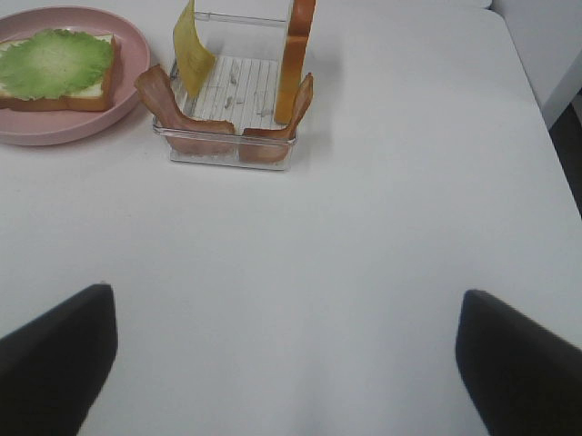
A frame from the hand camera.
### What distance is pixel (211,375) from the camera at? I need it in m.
0.335 m

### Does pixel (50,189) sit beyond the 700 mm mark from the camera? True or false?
false

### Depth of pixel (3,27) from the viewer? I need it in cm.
51.4 cm

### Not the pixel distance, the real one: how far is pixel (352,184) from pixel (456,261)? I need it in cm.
11.7 cm

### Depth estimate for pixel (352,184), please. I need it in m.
0.443 m

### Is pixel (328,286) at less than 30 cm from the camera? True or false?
false

